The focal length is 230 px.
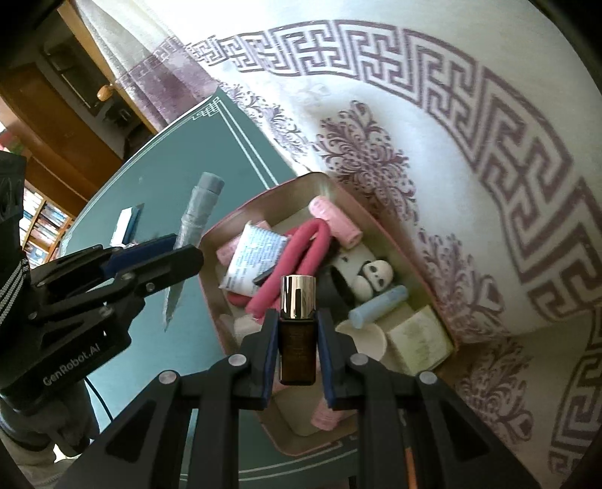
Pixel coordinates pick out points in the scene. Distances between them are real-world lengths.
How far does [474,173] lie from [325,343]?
0.348 ft

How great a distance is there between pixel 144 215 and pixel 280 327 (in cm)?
43.1

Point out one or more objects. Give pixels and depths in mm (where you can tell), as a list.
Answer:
- brown bottle [297, 339]: 106 mm
- pink-rimmed metal tin [211, 263]: 277 mm
- pink tin [380, 221]

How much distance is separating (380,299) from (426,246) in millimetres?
67

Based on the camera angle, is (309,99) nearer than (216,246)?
Yes

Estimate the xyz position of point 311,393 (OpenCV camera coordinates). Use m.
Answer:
(0.015, 0.144, 0.211)

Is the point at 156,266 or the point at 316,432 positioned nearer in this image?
the point at 156,266

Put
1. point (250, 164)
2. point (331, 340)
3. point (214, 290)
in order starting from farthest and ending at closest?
point (250, 164) > point (214, 290) > point (331, 340)

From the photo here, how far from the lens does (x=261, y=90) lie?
210 mm

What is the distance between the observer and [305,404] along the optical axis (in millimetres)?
208

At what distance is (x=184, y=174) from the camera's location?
400 millimetres

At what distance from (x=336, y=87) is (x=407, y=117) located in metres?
0.066

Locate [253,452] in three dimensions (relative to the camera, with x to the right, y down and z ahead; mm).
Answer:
(-53, 240, 203)

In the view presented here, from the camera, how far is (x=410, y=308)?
0.723ft

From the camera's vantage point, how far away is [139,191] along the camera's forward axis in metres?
0.429

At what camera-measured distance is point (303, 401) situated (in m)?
0.210

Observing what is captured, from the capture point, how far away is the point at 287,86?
17.4cm

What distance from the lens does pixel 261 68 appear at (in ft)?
0.553
